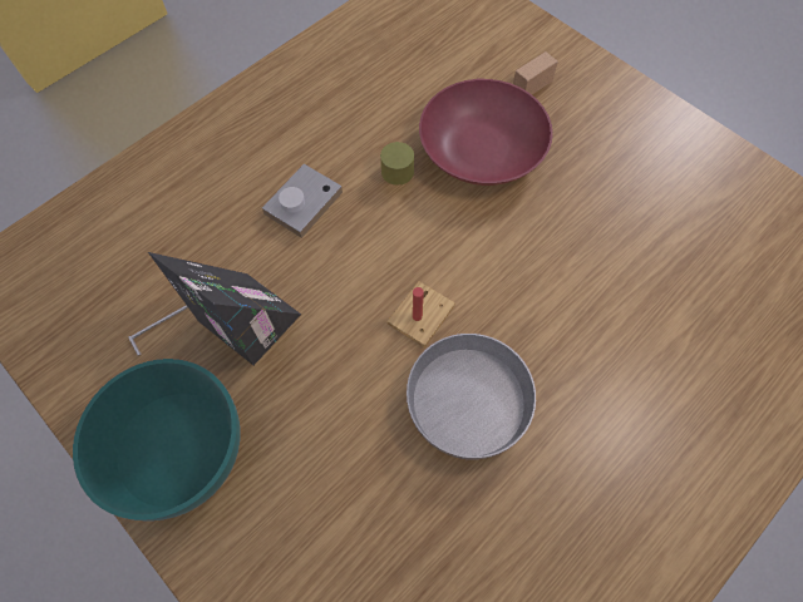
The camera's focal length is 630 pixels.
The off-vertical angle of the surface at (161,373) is 9°.
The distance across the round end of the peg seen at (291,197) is 3cm.
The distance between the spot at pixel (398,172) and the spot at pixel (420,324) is 21cm.
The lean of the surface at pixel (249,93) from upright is 90°.
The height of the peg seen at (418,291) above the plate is 7cm.
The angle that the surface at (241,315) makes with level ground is 90°.
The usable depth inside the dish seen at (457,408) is 3cm.
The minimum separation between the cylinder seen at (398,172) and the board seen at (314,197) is 6cm.
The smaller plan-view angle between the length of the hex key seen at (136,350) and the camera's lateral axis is 34°.
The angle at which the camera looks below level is 64°.
